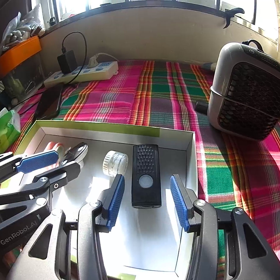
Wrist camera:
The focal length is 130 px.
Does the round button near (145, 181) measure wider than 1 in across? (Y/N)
N
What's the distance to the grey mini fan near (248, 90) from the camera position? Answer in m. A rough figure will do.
0.11 m
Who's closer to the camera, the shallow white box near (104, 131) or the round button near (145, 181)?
The round button
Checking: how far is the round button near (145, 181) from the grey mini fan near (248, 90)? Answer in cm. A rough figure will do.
15 cm
